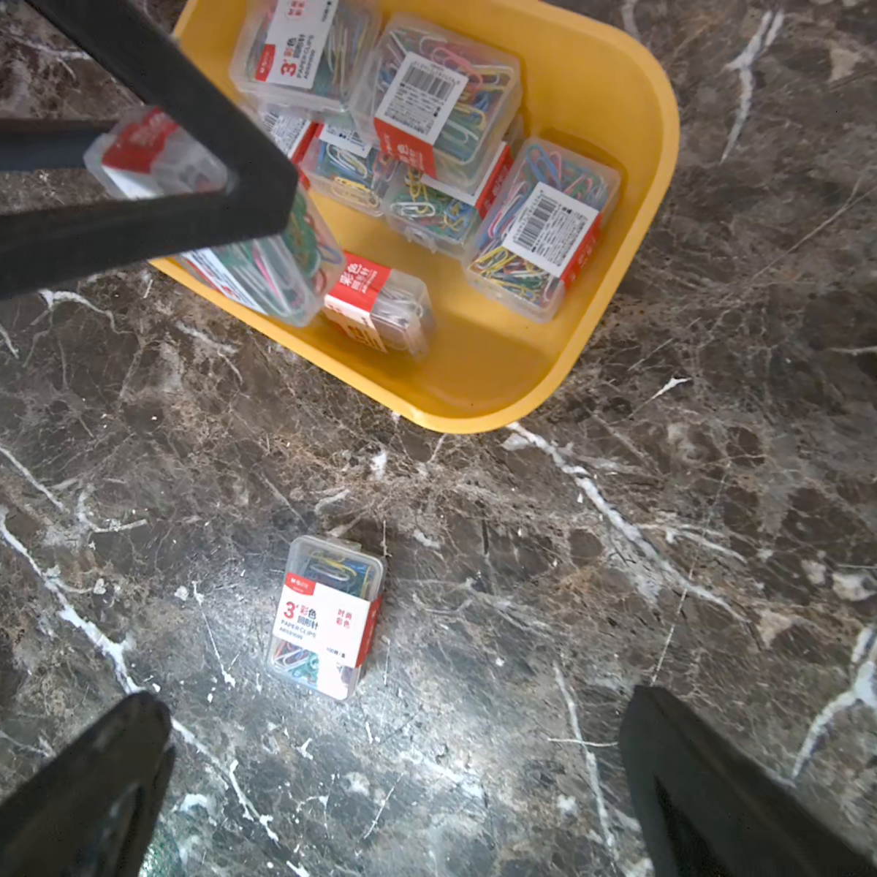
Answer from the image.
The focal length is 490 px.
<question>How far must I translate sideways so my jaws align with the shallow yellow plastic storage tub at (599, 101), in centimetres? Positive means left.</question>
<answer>-8.7</answer>
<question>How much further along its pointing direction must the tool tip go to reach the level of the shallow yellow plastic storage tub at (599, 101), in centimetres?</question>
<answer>19.1</answer>
